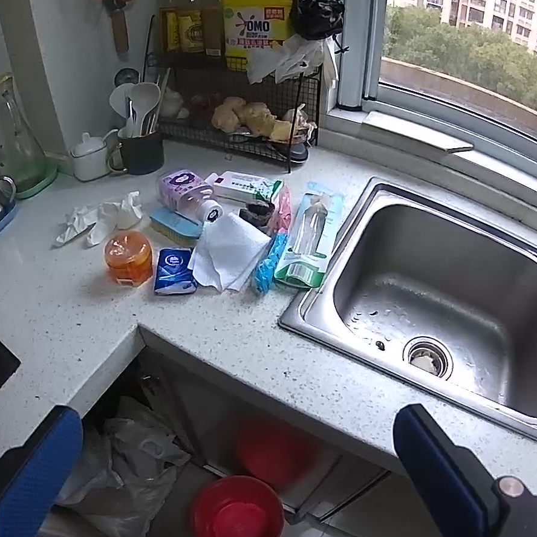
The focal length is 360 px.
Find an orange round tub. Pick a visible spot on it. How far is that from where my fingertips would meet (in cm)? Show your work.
Where the fingertips would meet: pixel (243, 396), depth ~ 12.9 cm
Orange round tub: pixel (128, 257), depth ~ 45.2 cm
Forward = object depth - fingertip depth = 45.2 - 12.9 = 32.3 cm
Right of the fingertips ~ -14.6 cm
Down from the fingertips ~ -8.7 cm
Straight-line distance = sqrt(forward**2 + right**2 + down**2) = sqrt(32.3**2 + (-14.6)**2 + (-8.7)**2) = 36.5 cm
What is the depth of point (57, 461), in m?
0.083
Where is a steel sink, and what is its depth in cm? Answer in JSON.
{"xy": [442, 288], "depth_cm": 66.9}
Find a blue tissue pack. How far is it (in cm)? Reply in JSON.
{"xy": [175, 271], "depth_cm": 47.7}
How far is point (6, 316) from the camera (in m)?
0.457
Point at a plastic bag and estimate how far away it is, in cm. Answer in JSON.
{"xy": [128, 469], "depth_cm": 82.8}
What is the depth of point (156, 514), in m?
0.909
